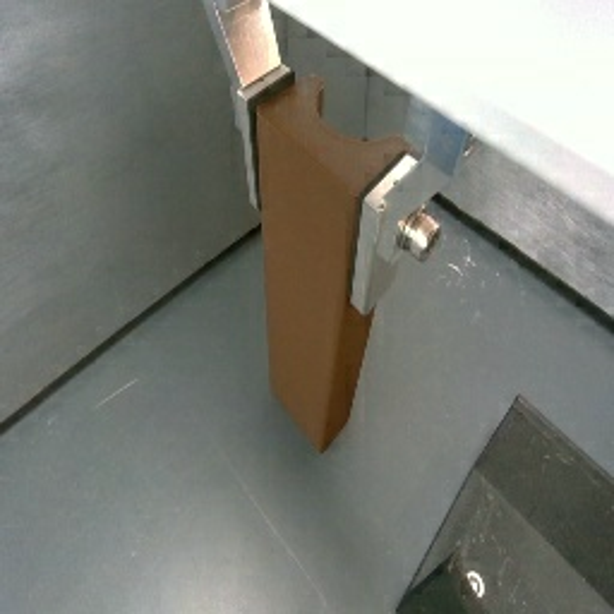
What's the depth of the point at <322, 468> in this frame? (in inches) 8.7 in
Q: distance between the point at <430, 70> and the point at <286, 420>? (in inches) 7.4 in
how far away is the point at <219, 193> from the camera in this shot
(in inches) 11.4 in
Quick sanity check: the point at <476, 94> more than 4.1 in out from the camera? no
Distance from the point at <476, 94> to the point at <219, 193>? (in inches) 9.6 in
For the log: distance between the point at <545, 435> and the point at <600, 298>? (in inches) 5.1 in
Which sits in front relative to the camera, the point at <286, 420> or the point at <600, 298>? the point at <286, 420>
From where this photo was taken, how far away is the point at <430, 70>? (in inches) 2.9 in
